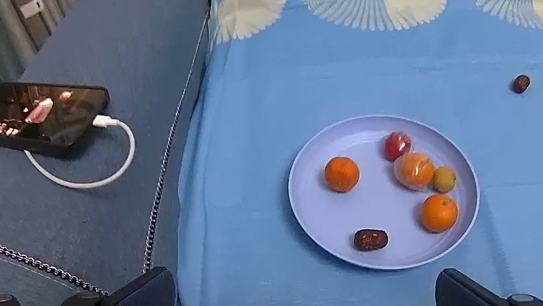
between the round pale-lavender plastic plate located at (330, 217) and the orange located at (438, 209), the smaller one irl is the orange.
The photo shows the round pale-lavender plastic plate located at (330, 217), relative to the orange located at (438, 209), on the left.
The answer for where the round pale-lavender plastic plate located at (330, 217) is vertically in the image relative to the red fruit located at (399, 143) is down.
In this shot, the vertical image direction of the red fruit located at (399, 143) with respect to the orange located at (438, 209) is up.
